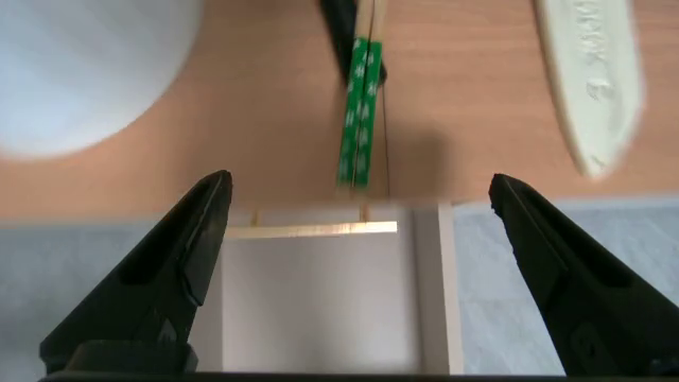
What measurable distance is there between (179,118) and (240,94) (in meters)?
0.035

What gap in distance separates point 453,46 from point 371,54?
0.176 feet

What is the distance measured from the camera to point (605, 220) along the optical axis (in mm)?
980

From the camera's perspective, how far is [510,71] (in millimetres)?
206

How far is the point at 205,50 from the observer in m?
0.197

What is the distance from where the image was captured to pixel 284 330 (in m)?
0.578

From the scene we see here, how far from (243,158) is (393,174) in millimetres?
83

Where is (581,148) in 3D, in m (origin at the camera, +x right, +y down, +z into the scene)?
(0.136, -0.023, 0.194)

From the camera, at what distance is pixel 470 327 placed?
0.920 metres

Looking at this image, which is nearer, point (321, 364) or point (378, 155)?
point (378, 155)

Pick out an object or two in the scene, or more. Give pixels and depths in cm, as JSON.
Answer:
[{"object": "white knife", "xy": [594, 86], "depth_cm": 20.2}]

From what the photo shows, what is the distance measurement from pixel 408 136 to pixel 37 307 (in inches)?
45.18

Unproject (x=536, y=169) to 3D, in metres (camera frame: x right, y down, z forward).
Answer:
(0.112, -0.012, 0.197)

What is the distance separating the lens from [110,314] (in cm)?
8.1

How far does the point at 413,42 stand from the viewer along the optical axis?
0.685ft

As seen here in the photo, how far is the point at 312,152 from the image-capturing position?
0.638 ft

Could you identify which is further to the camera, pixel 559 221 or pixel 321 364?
pixel 321 364

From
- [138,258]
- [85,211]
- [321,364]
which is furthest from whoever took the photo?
[321,364]
